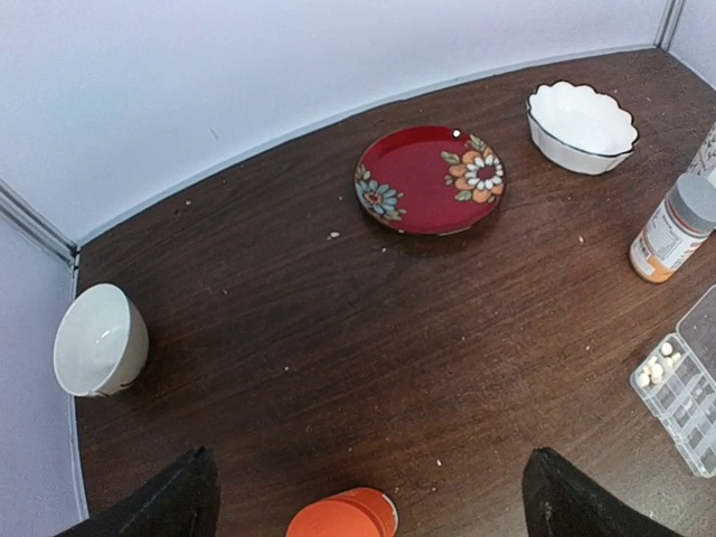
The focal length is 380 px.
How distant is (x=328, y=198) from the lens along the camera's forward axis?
0.406 meters

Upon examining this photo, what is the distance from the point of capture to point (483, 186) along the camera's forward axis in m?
0.371

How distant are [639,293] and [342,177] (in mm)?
340

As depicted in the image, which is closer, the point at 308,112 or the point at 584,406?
the point at 584,406

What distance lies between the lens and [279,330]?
0.341m

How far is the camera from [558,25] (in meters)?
0.454

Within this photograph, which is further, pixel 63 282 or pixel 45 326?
pixel 63 282

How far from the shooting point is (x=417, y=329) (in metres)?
0.322

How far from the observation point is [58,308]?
0.415m

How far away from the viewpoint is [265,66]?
0.397 metres

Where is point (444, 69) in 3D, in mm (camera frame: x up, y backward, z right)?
(304, -481, 111)

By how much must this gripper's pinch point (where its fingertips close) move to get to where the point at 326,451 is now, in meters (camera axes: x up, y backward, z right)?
(-0.086, -0.191, -0.035)

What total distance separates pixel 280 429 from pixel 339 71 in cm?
42.2

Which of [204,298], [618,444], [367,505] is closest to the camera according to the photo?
[367,505]

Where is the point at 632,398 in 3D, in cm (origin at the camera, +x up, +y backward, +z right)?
(-10.2, -25.9, 22.8)

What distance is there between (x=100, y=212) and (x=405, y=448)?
51.9cm

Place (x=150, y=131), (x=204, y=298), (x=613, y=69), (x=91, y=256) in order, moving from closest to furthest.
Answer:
(x=204, y=298)
(x=150, y=131)
(x=91, y=256)
(x=613, y=69)

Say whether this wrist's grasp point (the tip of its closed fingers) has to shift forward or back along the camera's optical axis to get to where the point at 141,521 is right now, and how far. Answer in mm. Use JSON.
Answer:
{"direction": "back", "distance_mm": 37}

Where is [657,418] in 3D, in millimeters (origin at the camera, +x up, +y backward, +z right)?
(-120, -245, 250)

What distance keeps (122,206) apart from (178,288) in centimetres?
20.9

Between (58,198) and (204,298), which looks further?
(58,198)

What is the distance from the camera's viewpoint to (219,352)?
339mm

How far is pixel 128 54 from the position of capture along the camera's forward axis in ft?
1.017

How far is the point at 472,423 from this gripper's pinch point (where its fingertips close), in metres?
0.211

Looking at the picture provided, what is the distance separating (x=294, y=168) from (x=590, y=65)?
0.502 metres

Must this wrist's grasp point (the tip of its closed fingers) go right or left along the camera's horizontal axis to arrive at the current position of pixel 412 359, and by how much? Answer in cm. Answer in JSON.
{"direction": "right", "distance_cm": 3.6}

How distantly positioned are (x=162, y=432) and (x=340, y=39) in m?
0.482
